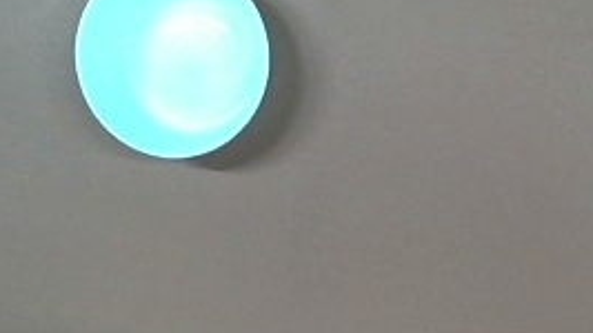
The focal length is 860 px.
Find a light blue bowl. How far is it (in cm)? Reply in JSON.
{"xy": [169, 49], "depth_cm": 55.3}
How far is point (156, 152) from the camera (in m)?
0.532
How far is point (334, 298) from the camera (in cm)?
57.5
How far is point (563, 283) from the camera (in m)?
0.559
